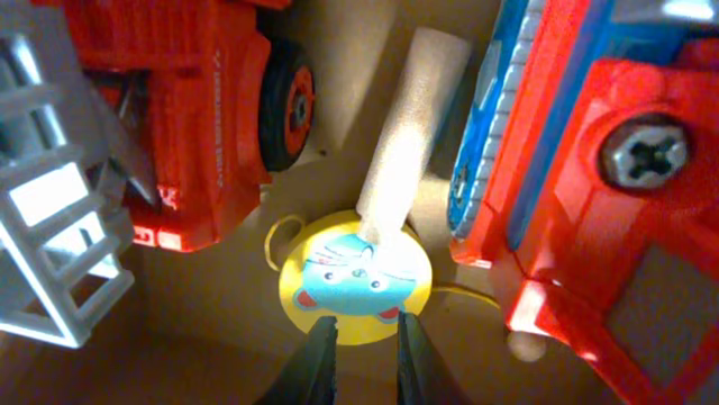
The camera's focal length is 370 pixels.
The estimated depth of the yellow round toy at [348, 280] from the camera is 11.6 centimeters.
